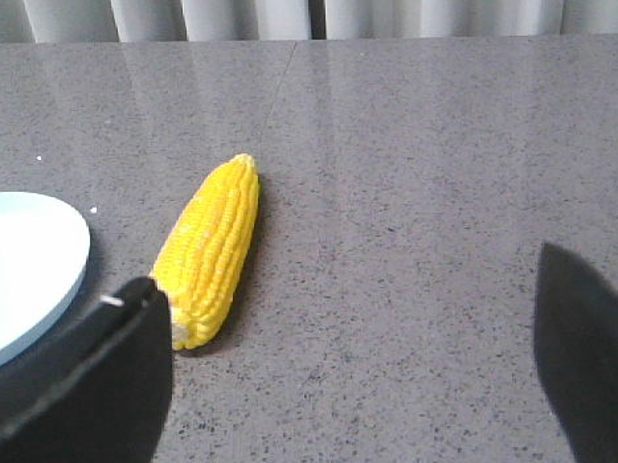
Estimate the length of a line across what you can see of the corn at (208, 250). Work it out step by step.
Physical size ≈ 4.8 cm
Endpoints: (168, 238), (243, 261)
Size in the image = sqrt((243 - 168)^2 + (261 - 238)^2) = 78 px
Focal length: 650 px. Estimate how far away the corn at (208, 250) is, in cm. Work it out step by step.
Depth = focal length * physical size / size in the image = 650 * 4.8 / 78 = 40.0 cm
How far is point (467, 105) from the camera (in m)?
0.620
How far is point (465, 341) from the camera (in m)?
0.377
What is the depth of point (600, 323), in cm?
9.1
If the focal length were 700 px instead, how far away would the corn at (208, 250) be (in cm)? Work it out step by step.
Depth = focal length * physical size / size in the image = 700 * 4.8 / 78 = 43.1 cm
